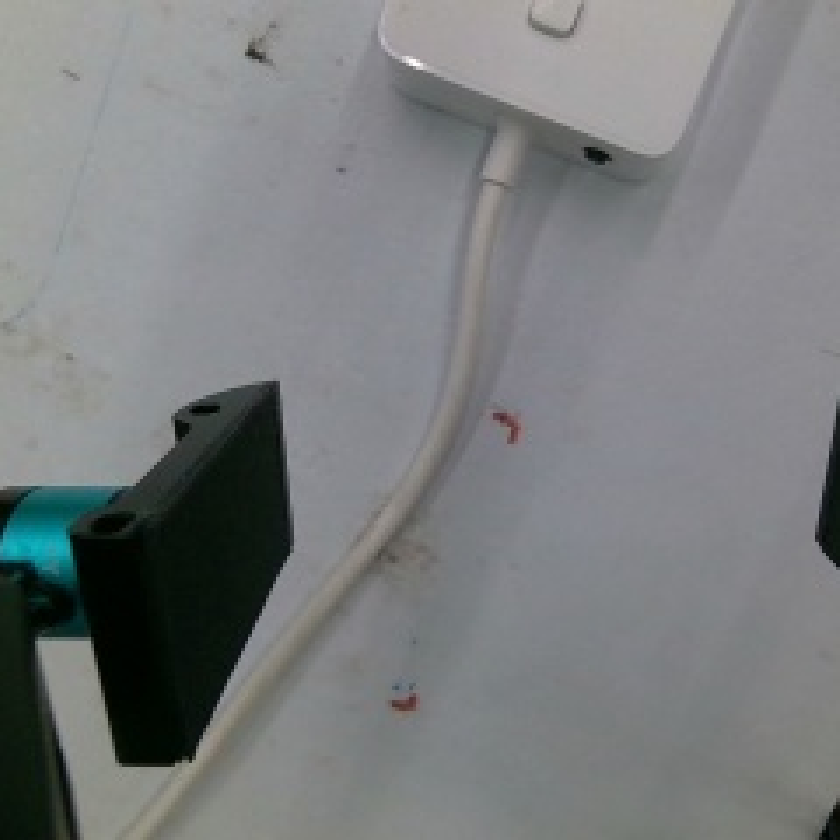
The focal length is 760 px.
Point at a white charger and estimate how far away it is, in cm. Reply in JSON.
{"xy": [586, 68], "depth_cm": 19.8}
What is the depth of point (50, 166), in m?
0.233
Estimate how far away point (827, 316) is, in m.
0.230
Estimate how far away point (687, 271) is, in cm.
23.0
